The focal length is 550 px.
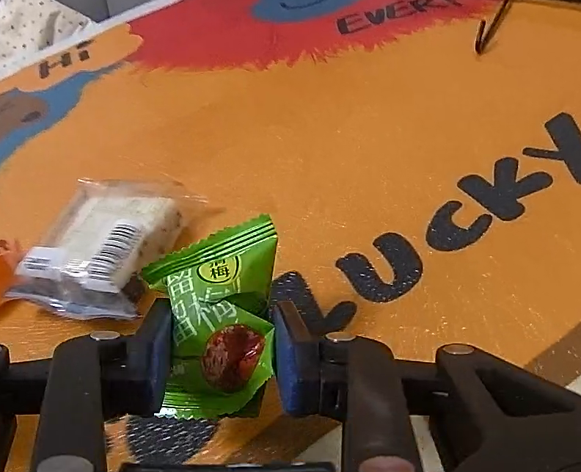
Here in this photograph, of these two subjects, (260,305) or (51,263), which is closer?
(260,305)

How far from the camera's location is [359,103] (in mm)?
297

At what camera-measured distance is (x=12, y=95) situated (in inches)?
16.81

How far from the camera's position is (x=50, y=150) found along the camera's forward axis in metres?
0.34

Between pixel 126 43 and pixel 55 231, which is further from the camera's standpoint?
pixel 126 43

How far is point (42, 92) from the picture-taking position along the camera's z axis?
41.1 cm

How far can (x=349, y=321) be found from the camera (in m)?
0.20

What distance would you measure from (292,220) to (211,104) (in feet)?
0.41

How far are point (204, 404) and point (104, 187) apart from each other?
0.15m

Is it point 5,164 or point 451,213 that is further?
point 5,164

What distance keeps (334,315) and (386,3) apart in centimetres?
27.2

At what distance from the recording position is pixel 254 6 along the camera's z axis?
42.7 cm

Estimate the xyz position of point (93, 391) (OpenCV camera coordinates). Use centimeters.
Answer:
(-2.9, 2.4, 7.7)

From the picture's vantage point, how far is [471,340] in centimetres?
18.4

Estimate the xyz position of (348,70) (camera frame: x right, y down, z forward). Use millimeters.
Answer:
(36, -99, 322)

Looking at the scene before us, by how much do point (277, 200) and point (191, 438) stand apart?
0.12 meters

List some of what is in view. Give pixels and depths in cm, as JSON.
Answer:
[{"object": "colourful table", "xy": [359, 108], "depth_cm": 29.4}]

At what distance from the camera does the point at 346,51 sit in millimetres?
340
